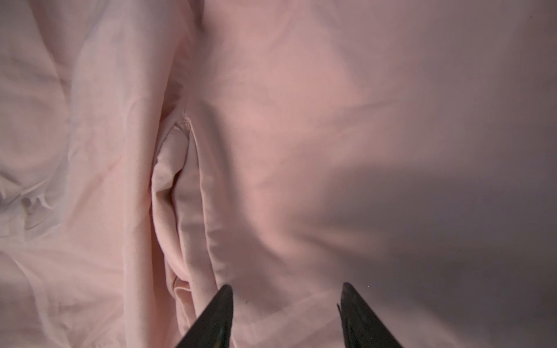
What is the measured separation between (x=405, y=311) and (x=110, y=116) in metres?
0.24

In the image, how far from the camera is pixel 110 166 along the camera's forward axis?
0.492ft

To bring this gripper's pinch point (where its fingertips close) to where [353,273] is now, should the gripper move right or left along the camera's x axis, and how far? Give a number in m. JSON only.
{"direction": "right", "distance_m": 0.050}

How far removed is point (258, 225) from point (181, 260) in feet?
0.19

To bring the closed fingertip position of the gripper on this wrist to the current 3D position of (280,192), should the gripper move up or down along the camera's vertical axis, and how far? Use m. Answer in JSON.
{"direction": "up", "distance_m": 0.042}

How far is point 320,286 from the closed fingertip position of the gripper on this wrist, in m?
0.06

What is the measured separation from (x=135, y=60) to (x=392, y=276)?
8.44 inches

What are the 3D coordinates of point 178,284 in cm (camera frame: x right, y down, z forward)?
(-7.6, 7.1, 14.3)

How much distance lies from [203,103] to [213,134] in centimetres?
2.8

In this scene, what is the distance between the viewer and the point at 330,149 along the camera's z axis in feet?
0.47

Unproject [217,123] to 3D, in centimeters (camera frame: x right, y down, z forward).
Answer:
(-5.4, -4.4, 16.1)

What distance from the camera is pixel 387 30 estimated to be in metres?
0.14

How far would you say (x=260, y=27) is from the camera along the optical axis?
6.35 inches

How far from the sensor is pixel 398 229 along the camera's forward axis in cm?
13.2

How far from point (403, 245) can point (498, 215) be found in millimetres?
56

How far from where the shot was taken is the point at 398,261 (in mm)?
131

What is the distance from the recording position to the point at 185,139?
14.0cm

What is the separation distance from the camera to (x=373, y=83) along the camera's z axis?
0.14 m

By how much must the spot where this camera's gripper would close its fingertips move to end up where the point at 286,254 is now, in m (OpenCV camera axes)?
(0.003, 0.001, 0.054)

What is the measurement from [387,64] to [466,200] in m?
0.10

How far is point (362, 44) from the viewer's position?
143 mm

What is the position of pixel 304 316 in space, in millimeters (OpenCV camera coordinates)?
(15, 91, 141)

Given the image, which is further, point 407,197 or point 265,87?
point 265,87

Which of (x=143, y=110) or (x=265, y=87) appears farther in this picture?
(x=265, y=87)

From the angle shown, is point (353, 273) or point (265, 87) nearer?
point (353, 273)
